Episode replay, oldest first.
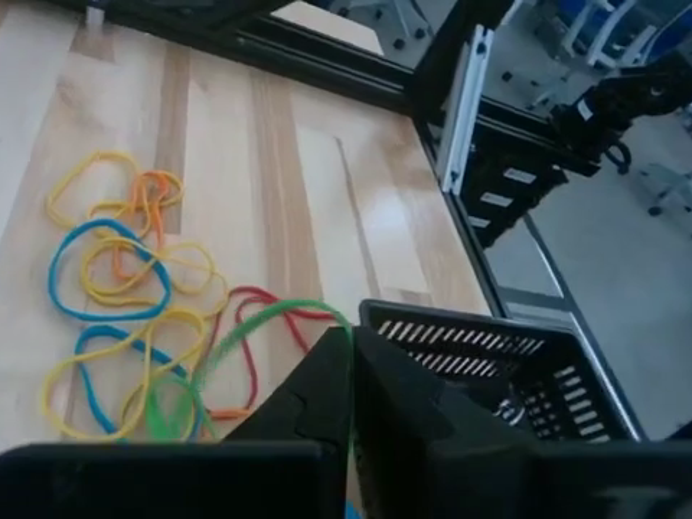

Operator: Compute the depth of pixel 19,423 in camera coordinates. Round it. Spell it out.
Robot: Eighteen centimetres.
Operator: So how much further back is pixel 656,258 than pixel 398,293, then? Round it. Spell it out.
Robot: Two hundred thirty-two centimetres.
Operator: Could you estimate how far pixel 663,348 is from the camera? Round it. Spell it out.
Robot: Two hundred eleven centimetres.
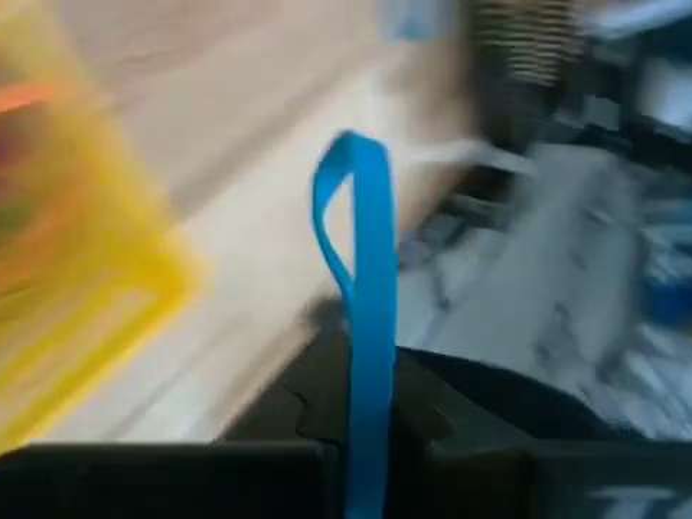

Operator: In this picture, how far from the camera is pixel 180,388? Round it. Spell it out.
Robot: Twenty-five centimetres.
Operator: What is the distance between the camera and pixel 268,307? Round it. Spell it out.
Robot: Twenty-nine centimetres.
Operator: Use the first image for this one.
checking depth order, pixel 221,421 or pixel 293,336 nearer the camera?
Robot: Pixel 221,421.
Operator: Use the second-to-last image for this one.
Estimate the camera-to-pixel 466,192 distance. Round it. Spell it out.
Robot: Fifty-nine centimetres.
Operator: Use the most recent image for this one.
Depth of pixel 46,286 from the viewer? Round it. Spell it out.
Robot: Seventeen centimetres.
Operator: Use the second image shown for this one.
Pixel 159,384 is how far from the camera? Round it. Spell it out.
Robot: Twenty-four centimetres.
